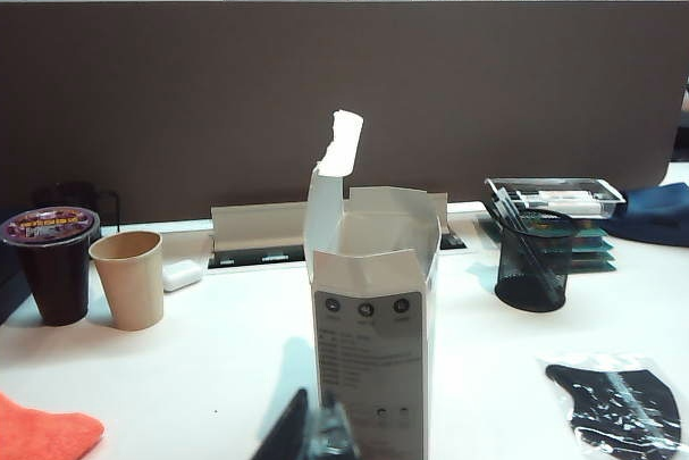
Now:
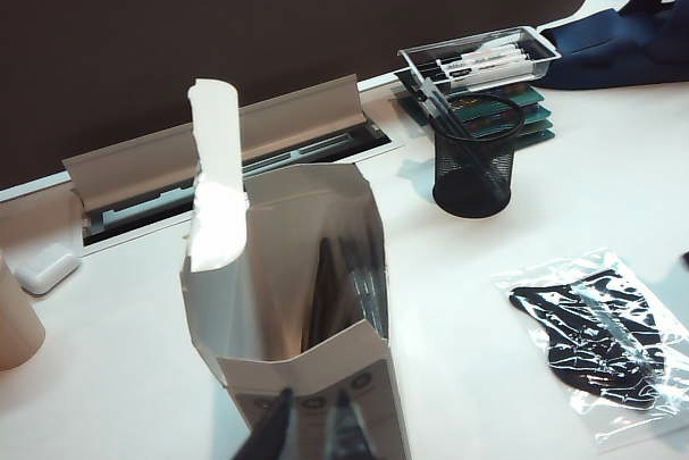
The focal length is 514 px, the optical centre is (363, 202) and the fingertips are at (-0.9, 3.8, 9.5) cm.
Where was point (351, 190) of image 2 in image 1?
[423, 216]
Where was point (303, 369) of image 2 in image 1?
[366, 271]
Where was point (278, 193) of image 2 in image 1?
[370, 207]
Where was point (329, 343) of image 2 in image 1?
[388, 256]
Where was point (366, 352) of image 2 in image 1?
[409, 278]
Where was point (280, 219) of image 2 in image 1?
[368, 227]
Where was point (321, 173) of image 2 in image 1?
[403, 197]
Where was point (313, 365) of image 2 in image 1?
[373, 270]
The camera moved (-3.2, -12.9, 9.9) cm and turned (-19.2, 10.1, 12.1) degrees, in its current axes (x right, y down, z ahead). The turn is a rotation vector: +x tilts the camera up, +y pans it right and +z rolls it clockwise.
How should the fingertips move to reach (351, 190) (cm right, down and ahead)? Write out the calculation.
Match in image 1: (423, 216)
Lens distortion: small
Corrected for the turn = (423, 216) rotated by (19.2, -10.1, -12.1) degrees = (315, 36)
Shift in y = 36 − 190 = -154 px
Pixels from centre = 36 − 202 = -166 px
Depth = (focal length × move down − pixels from centre × move ahead) / shift = (514 × (-12.9) − (-166) × 9.9) / (-154) = (-6630.6 − (-1643.4)) / (-154) = -4987.2 / (-154) = 32.4 cm
Right of the camera = (x − centre x) × depth / focal length = (351 − 363) × 32.4 / 514 = -0.8 cm
Down from the camera = (y − centre y) × depth / focal length = (190 − 202) × 32.4 / 514 = -0.8 cm
From the fingertips = (right, down, depth) − fingertips = (-0.8, -0.8, 32.4) − (-0.9, 3.8, 9.5) = (0.1, -4.6, 22.9) cm
Would closing now pinch that exact spot? no
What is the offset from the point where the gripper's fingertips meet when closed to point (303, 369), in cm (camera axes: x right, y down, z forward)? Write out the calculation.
Match in image 1: (366, 271)
Lens distortion: small
Corrected for the turn = (366, 271) rotated by (19.2, -10.1, -12.1) degrees = (270, 105)
Shift in y = 105 − 369 = -264 px
Pixels from centre = 105 − 202 = -97 px
Depth = (focal length × move down − pixels from centre × move ahead) / shift = (514 × (-12.9) − (-97) × 9.9) / (-264) = (-6630.6 − (-960.3)) / (-264) = -5670.3 / (-264) = 21.5 cm
Right of the camera = (x − centre x) × depth / focal length = (303 − 363) × 21.5 / 514 = -2.5 cm
Down from the camera = (y − centre y) × depth / focal length = (369 − 202) × 21.5 / 514 = 7.0 cm
From the fingertips = (right, down, depth) − fingertips = (-2.5, 7.0, 21.5) − (-0.9, 3.8, 9.5) = (-1.6, 3.2, 12.0) cm
Would closing now pinch that exact spot? no
